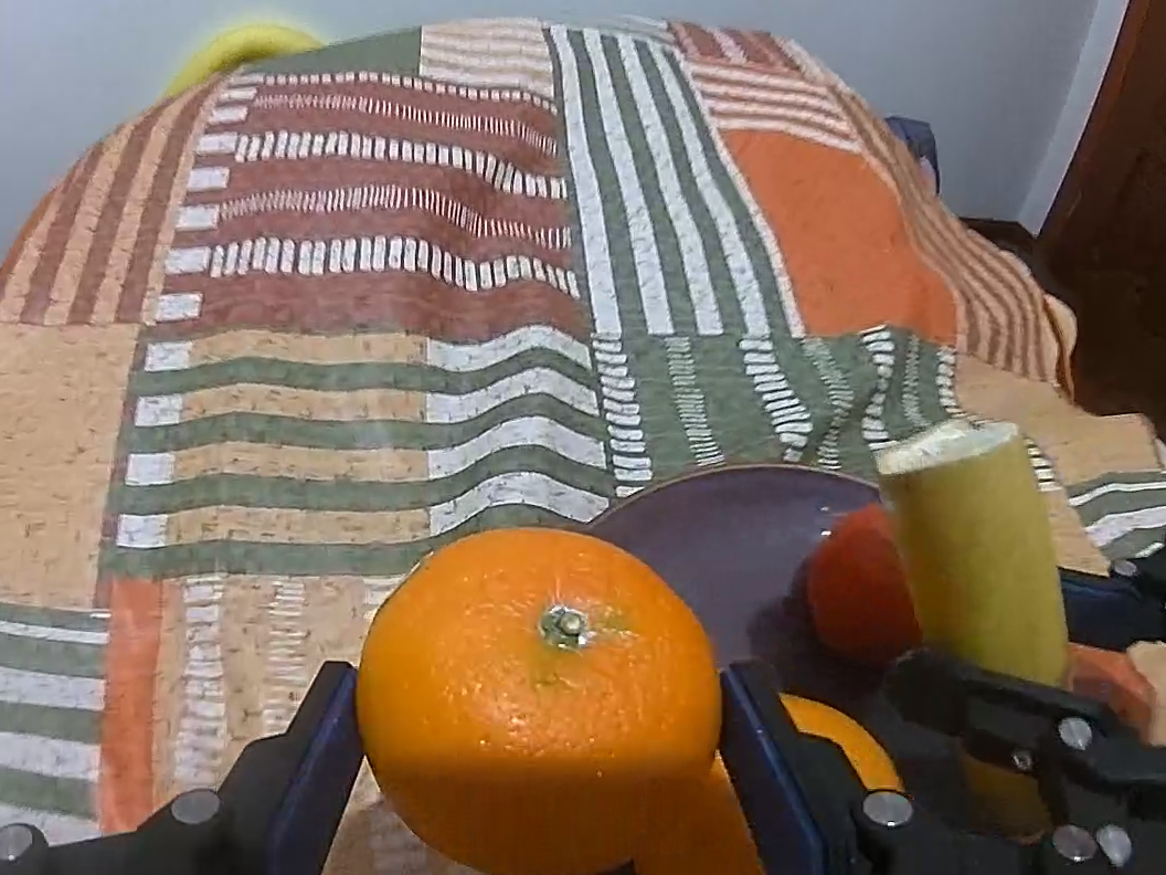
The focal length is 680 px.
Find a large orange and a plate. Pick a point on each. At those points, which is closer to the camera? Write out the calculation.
Large orange: at (539, 699), depth ~ 9.1 cm
Plate: at (721, 517), depth ~ 22.4 cm
Depths: 9.1 < 22.4
Answer: large orange
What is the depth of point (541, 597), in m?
0.100
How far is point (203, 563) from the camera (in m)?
0.210
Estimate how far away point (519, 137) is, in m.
0.333
